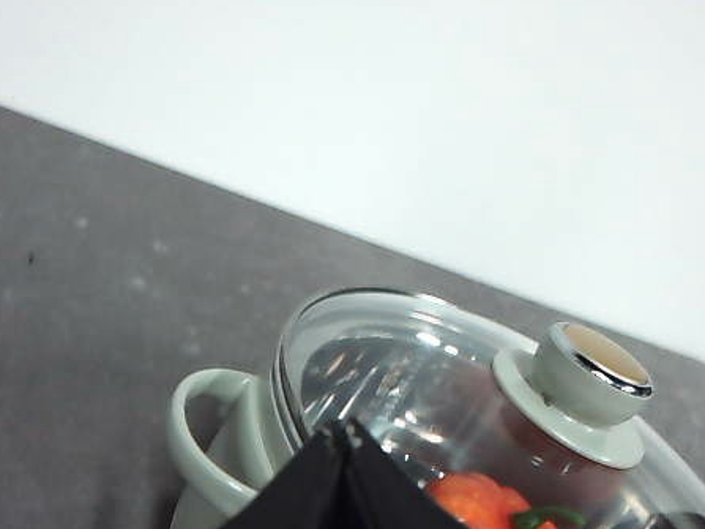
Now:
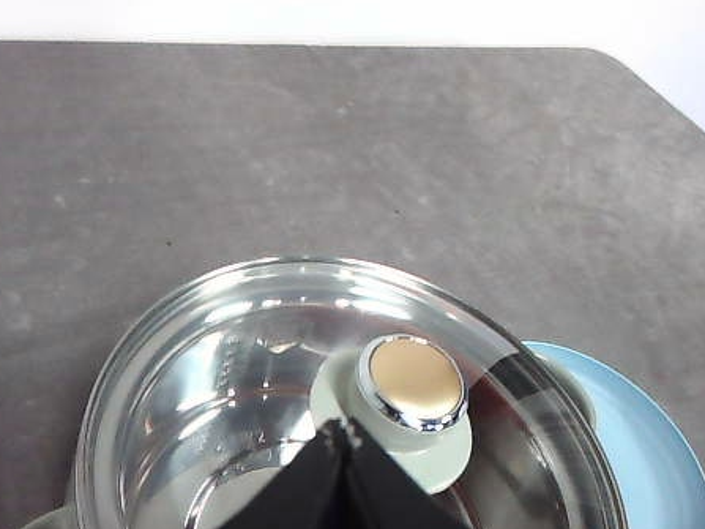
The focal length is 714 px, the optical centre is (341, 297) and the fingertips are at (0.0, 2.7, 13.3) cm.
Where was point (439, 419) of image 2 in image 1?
[624, 383]
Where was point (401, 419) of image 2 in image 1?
[593, 369]
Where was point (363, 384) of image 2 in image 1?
[561, 343]
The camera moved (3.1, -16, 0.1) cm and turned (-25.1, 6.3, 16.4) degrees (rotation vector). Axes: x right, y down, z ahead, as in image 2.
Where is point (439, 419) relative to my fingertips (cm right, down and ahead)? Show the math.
In image 1: (624, 383)
Lens distortion: small
Corrected for the turn = (624, 383) rotated by (25.1, -6.3, -16.4) degrees = (519, -9)
Parallax in y = -9 - 419 = -428 px
Pixels from centre = -9 - 297 = -306 px
Depth = (focal length * move down - pixels from centre * move ahead) / parallax = (714 * (-16) - (-306) * 0.1) / (-428) = (-11424 - (-30.6)) / (-428) = -11393.4 / (-428) = 26.6 cm
Right of the camera = (x - centre x) * depth / focal length = (439 - 341) * 26.6 / 714 = 3.7 cm
Down from the camera = (y - centre y) * depth / focal length = (419 - 297) * 26.6 / 714 = 4.5 cm
From the fingertips = (right, down, depth) - fingertips = (3.7, 4.5, 26.6) - (0.0, 2.7, 13.3) = (3.7, 1.8, 13.3) cm
Is that point where the fingertips would close? no
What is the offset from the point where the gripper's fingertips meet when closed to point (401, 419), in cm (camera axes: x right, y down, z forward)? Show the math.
In image 1: (593, 369)
Lens distortion: small
Corrected for the turn = (593, 369) rotated by (25.1, -6.3, -16.4) degrees = (487, -15)
Parallax in y = -15 - 419 = -434 px
Pixels from centre = -15 - 297 = -312 px
Depth = (focal length * move down - pixels from centre * move ahead) / parallax = (714 * (-16) - (-312) * 0.1) / (-434) = (-11424 - (-31.2)) / (-434) = -11392.8 / (-434) = 26.3 cm
Right of the camera = (x - centre x) * depth / focal length = (401 - 341) * 26.3 / 714 = 2.2 cm
Down from the camera = (y - centre y) * depth / focal length = (419 - 297) * 26.3 / 714 = 4.5 cm
From the fingertips = (right, down, depth) - fingertips = (2.2, 4.5, 26.3) - (0.0, 2.7, 13.3) = (2.2, 1.8, 13.0) cm
Is that point where the fingertips would close? no
